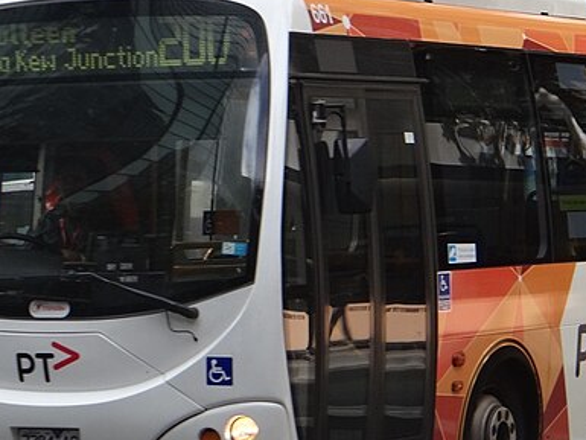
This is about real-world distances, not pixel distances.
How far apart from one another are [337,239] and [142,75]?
1194mm

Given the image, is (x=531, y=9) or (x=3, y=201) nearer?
(x=3, y=201)

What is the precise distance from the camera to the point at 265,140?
1008 centimetres

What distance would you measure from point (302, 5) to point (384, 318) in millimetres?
1557

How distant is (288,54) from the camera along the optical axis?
10298mm

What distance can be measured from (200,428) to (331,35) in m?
2.05

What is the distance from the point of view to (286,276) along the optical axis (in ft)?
32.8

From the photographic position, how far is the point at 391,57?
11.2 meters

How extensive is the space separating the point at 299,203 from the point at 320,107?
1.83 ft

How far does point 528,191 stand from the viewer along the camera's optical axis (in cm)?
1217

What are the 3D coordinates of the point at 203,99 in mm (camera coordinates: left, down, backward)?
(415, -556, -10274)

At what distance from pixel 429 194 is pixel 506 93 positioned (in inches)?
45.9

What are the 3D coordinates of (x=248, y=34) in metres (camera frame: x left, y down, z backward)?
(0.21, -0.86, -10.32)

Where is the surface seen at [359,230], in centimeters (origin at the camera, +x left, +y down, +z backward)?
(-32, 5, -1059)

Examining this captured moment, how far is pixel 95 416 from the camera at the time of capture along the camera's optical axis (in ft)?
32.9

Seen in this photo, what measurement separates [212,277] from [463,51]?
2509mm

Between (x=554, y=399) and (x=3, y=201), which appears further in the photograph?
(x=554, y=399)

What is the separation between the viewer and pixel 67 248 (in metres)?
10.2

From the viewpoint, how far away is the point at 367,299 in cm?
1056

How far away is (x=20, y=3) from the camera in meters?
10.9
